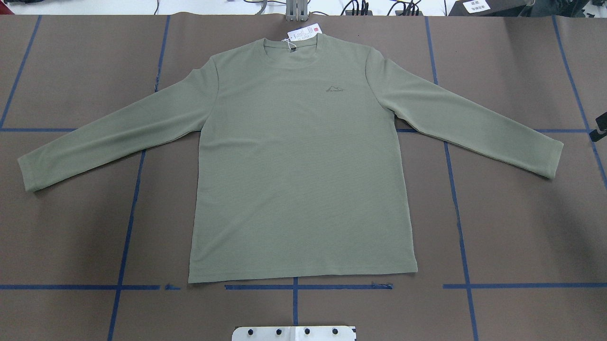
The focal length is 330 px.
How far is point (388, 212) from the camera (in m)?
0.815
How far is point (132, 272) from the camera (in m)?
0.763
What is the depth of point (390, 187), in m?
0.845
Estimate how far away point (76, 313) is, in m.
0.733
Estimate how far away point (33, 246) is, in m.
0.779
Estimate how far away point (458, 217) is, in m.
0.819
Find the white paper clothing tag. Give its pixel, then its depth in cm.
(311, 30), 102.0 cm
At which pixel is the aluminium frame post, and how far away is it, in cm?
(296, 10), 99.1 cm
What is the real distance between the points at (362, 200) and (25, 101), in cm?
96.1
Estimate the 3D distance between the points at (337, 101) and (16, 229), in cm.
85.7
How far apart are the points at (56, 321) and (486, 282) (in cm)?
96.5
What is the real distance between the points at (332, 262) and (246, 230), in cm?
21.8
